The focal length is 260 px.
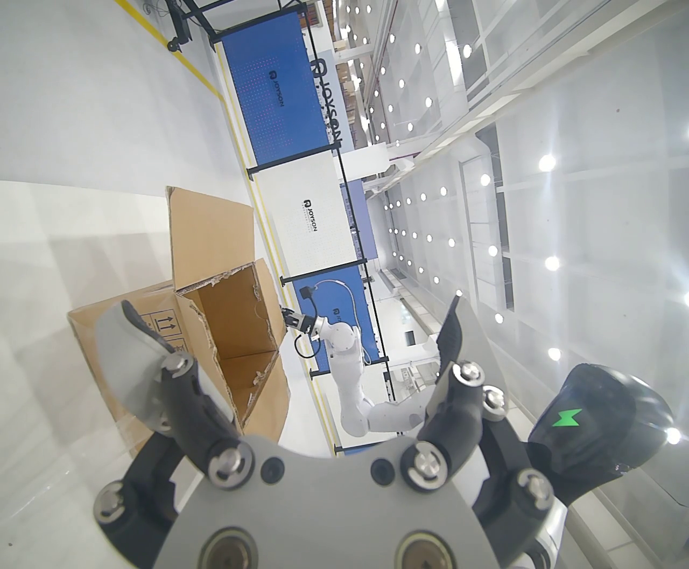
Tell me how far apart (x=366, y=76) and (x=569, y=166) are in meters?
6.01

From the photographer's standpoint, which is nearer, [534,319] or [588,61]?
[588,61]

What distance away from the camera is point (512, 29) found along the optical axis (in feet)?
10.95

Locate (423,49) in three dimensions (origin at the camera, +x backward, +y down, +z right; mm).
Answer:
(-5199, -5118, 2026)

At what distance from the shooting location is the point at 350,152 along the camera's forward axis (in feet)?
19.02

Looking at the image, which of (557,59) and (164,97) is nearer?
(164,97)

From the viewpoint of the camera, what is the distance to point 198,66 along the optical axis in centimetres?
231.1

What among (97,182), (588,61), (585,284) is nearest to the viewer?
(97,182)

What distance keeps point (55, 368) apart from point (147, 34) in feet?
7.94

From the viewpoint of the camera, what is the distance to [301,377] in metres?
3.45

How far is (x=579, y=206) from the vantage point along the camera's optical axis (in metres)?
3.40

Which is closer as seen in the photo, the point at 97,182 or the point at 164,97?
the point at 97,182

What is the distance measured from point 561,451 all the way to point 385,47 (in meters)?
8.93

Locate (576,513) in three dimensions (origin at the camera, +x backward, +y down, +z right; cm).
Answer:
(-293.9, 292.7, 322.9)

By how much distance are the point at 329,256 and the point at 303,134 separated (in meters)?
1.44

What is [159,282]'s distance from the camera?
498 millimetres

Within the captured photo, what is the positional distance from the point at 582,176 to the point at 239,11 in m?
4.62

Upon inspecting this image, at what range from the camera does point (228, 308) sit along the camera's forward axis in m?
0.62

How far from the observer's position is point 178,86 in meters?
1.90

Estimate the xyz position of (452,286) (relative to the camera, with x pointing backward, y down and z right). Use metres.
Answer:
(-6.738, -0.061, 3.259)

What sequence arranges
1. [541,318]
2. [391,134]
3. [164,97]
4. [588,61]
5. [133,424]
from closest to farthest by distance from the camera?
1. [133,424]
2. [164,97]
3. [588,61]
4. [541,318]
5. [391,134]

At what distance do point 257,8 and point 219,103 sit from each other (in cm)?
99.7

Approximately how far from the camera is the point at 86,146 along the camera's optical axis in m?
1.03
